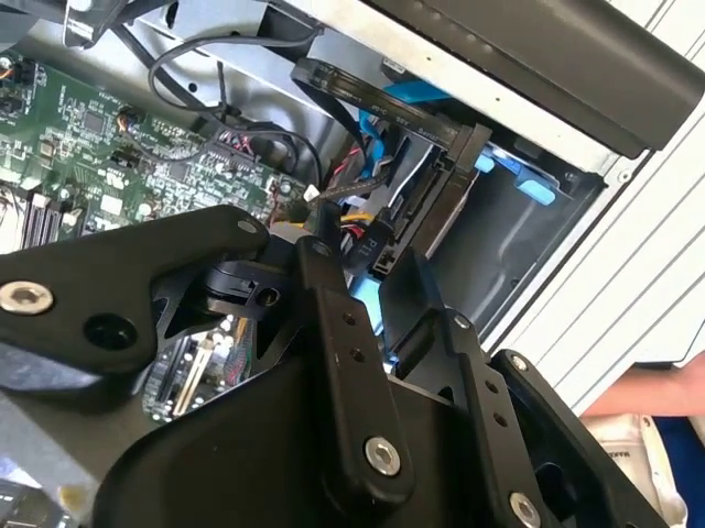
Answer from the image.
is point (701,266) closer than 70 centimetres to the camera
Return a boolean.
true
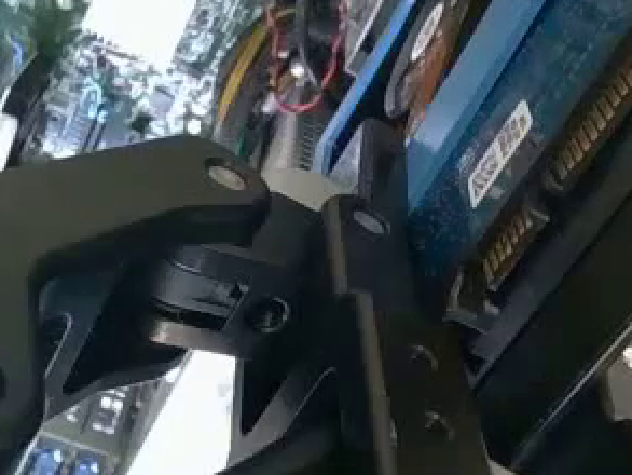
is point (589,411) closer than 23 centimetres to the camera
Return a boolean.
true
